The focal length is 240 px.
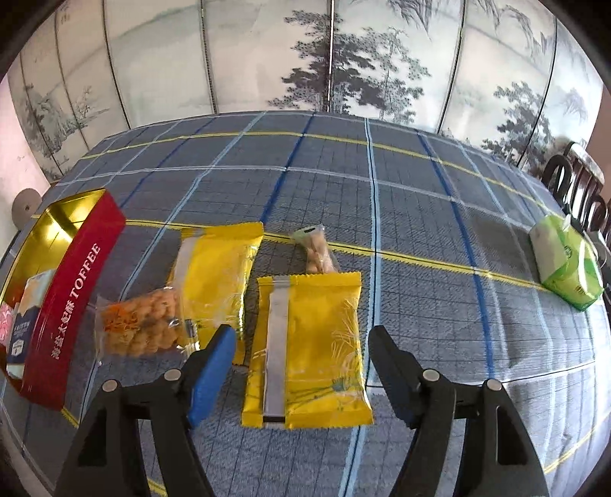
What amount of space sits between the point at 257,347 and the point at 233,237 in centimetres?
8.0

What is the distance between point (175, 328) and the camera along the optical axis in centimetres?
12.9

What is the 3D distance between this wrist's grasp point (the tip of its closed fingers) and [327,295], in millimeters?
29

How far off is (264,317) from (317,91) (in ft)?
2.877

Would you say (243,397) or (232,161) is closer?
(243,397)

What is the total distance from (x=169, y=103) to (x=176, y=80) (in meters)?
0.122

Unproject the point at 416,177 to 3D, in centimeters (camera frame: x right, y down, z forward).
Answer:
(15.1, -11.4, 26.5)

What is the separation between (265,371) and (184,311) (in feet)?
0.215

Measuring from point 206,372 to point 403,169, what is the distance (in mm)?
311

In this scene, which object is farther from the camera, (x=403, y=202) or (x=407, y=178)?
(x=407, y=178)

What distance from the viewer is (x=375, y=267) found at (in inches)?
7.17

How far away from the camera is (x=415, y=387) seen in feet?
0.212

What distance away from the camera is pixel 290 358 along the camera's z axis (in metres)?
0.125

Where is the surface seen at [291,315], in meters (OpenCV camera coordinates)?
(-0.006, 0.031, 0.139)

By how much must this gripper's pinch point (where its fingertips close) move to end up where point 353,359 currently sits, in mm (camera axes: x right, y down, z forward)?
(28, 17, -7)

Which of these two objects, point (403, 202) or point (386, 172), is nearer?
point (403, 202)

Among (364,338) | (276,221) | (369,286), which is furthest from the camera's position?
(276,221)

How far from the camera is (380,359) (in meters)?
0.090

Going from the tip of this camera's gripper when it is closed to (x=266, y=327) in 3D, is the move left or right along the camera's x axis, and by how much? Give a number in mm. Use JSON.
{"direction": "left", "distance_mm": 22}

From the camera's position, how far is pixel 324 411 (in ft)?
0.359

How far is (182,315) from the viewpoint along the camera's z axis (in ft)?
0.447

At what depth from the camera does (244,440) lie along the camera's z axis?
108 mm

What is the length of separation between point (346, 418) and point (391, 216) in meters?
0.184

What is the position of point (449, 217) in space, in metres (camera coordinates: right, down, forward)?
(0.167, -0.053, 0.222)

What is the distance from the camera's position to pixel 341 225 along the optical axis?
0.208 meters

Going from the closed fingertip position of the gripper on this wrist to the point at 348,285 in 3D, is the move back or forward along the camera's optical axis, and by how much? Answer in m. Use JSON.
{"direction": "forward", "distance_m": 0.023}

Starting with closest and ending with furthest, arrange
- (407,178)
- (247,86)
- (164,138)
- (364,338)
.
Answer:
1. (364,338)
2. (407,178)
3. (164,138)
4. (247,86)
